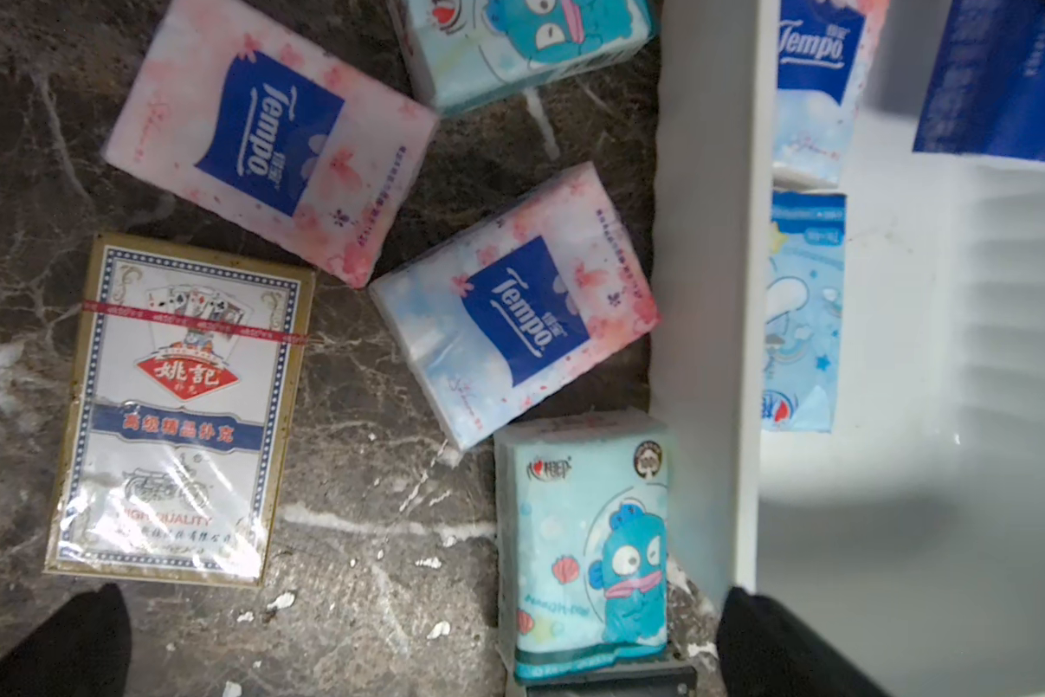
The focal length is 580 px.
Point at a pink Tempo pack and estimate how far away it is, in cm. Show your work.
Position in the image: (272, 126)
Opposite edges: (142, 63), (403, 196)
Span in the image = √((403 - 142)² + (196 - 63)²) = 293 px
Real span ≈ 7.2 cm
Distance = focal length × real span / span in the image = 580 × 7.2 / 293 = 14.3 cm
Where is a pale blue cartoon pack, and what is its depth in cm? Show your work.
Position in the image: (803, 308)
Opposite edges: (798, 431), (809, 193)
Span in the image = √((809 - 798)² + (431 - 193)²) = 238 px
Real span ≈ 7.1 cm
Distance = focal length × real span / span in the image = 580 × 7.1 / 238 = 17.3 cm
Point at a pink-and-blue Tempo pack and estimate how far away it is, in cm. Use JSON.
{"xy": [516, 314], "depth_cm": 16.8}
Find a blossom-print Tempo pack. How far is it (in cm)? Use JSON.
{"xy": [821, 48], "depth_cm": 17.7}
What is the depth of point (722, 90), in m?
0.154
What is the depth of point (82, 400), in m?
0.157
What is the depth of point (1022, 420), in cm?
21.7
